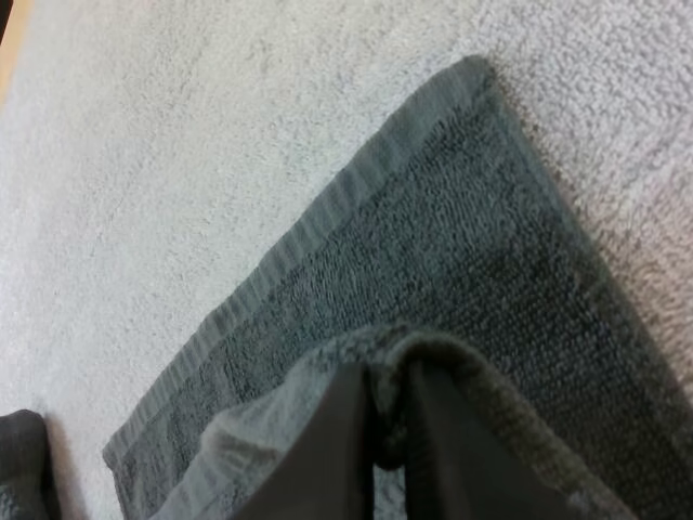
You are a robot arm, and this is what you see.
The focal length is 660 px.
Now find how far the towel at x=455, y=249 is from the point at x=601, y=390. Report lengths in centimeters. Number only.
5.0
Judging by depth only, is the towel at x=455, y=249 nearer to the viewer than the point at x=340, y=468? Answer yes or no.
no
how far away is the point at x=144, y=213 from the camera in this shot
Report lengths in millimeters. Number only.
310
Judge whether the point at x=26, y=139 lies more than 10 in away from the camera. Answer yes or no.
yes
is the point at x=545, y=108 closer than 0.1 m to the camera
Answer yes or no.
no
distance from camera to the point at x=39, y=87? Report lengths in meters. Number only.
0.432
